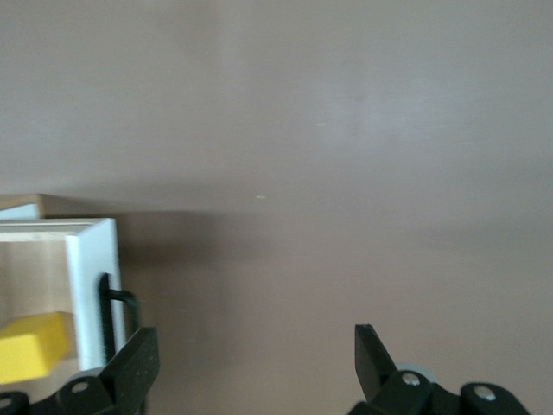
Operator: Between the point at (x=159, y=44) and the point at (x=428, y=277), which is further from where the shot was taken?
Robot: point at (x=428, y=277)
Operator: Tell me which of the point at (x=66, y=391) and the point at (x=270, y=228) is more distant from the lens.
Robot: point at (x=270, y=228)
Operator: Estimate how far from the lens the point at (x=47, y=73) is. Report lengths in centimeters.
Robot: 45.7
